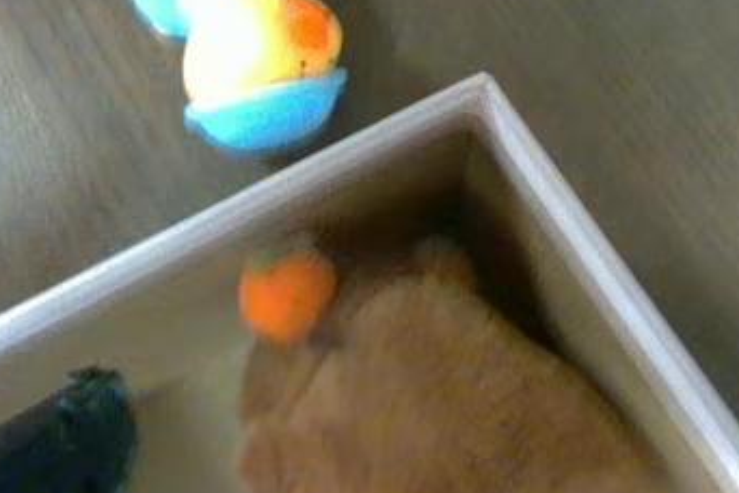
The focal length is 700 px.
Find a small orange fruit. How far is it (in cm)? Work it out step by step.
Pixel: (290, 275)
Edge pixels: (287, 249), (287, 342)
Apparent size = 342 − 249 = 93 px
True size ≈ 2.2 cm
Distance = focal length × true size ÷ apparent size = 700 × 2.2 ÷ 93 = 16.6 cm
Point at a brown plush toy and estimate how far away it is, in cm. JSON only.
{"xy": [433, 437], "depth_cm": 15.3}
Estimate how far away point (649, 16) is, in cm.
30.2
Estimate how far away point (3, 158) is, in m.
0.253
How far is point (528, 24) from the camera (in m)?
0.296
